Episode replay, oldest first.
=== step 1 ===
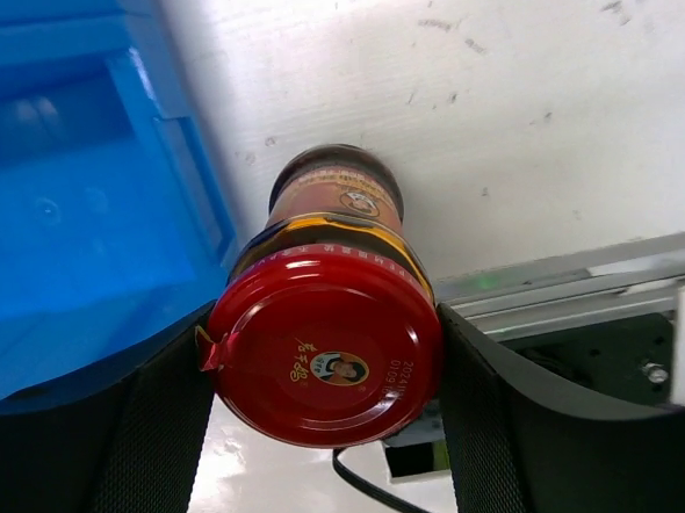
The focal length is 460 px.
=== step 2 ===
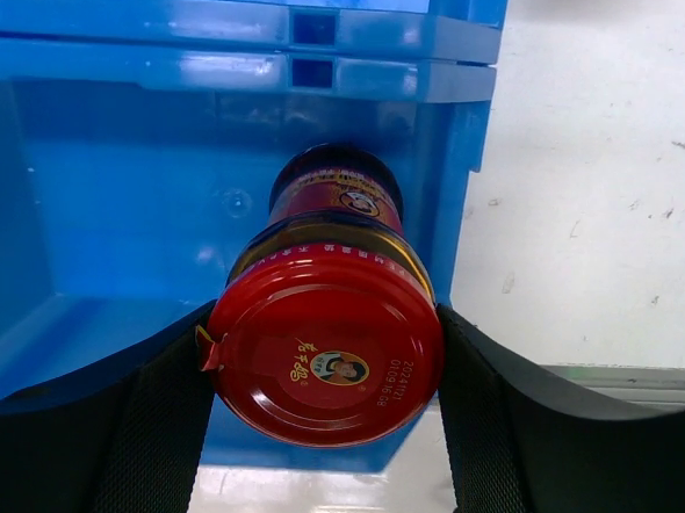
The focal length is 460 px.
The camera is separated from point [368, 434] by 12.8 cm.
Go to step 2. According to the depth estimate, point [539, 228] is 25.6 cm from the camera.
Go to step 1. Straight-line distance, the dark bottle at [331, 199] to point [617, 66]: 17.5 cm.
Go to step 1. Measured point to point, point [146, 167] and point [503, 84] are 19.9 cm apart.
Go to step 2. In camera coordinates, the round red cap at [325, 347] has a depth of 11.7 cm.
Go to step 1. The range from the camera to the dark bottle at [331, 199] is 15.8 cm.
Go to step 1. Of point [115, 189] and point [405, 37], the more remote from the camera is point [115, 189].
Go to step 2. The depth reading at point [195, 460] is 12.0 cm.
